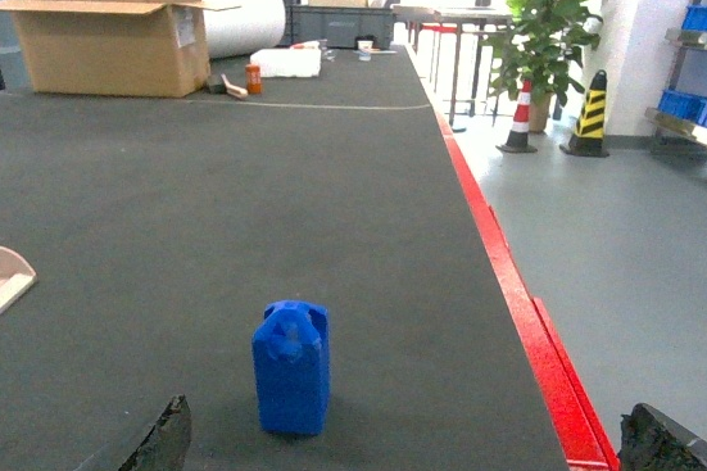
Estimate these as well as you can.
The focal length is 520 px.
[request] For a time-of-flight sensor at the lens, would the blue block located at [291, 368] or the red strip return its echo earlier? Answer the red strip or the blue block located at [291, 368].
[reply] the blue block
[request] If a sonar at the camera pinged, whose echo would come back first, the blue block located at [291, 368] or the red strip?
[reply] the blue block
[request] Which way must the camera pan, right or left, for the red strip to leave the frame without ever passing the middle?
[reply] left
[request] Suppose the image were accidentally flipped top-to-bottom. On which side of centre would the red strip then be, right or left?
[reply] right
